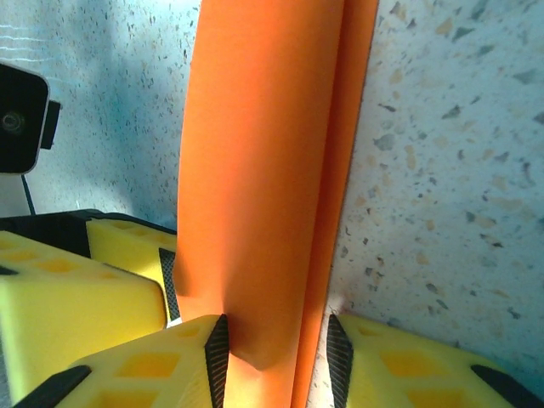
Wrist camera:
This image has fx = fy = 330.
Query: Looking through the gripper camera, what's the vertical distance between the gripper's aim line and the folded paper at pixel [263, 169], in cm?
Result: Up 4.5 cm.
Query: Sideways adjustment for the folded paper at pixel [263, 169], in cm?
Result: Left 0.4 cm.
Query: If the hand keeps moving straight where it points, how far until the fingertips are level with the folded paper at pixel [263, 169], in cm?
Result: 0.8 cm.
